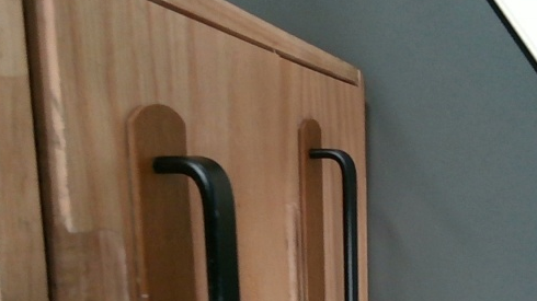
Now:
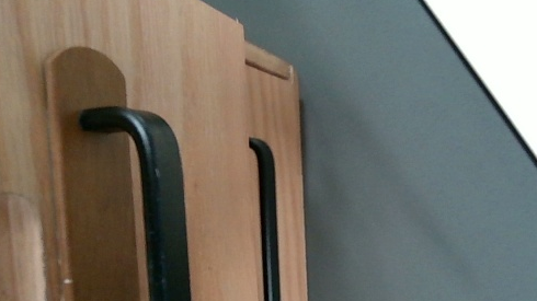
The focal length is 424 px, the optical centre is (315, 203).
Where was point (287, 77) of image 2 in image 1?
[356, 82]
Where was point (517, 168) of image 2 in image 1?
out of view
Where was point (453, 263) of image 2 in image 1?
[516, 268]
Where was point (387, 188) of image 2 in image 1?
[452, 193]
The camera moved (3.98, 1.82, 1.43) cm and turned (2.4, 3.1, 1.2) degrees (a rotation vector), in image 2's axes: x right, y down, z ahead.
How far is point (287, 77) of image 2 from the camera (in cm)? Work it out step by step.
Same point in image 1: (356, 82)
Lens distortion: small
Without the rotation = (356, 82) rotated by (-2.4, -3.1, -1.2) degrees = (330, 101)
Shift in x = 330 − 287 = 43 px
Pixels from centre = 330 − 315 = 15 px
Depth = (focal length × move right − pixels from centre × move ahead) / shift = (424 × 3.98 − 15 × 1.43) / 43 = (1687.52 − 21.45) / 43 = 1666.07 / 43 = 38.7 cm
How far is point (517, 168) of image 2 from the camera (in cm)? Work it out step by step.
Same point in image 1: out of view, so can't triangulate
Estimated depth ≈ 34.0 cm
